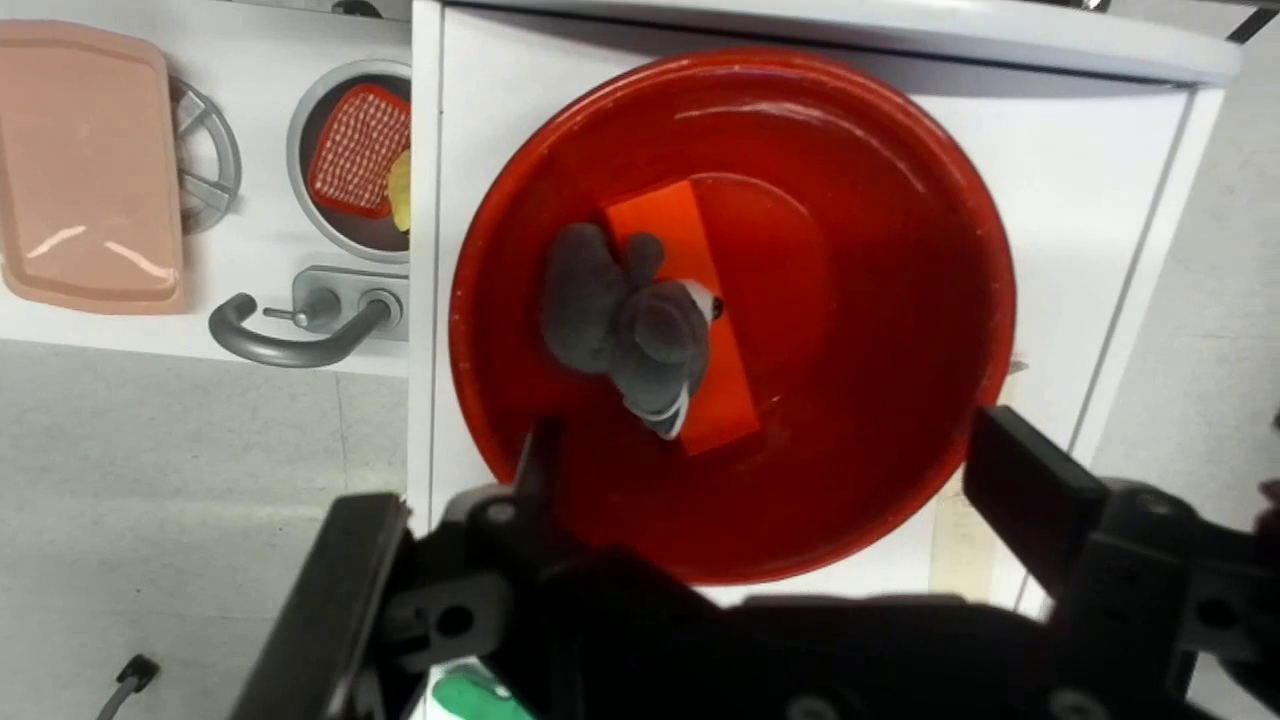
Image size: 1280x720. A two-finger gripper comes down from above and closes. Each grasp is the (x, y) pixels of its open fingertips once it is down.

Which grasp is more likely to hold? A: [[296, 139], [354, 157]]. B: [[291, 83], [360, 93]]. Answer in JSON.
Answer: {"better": "A", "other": "misses"}

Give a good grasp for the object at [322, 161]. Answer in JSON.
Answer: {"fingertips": [[298, 141], [350, 160]]}

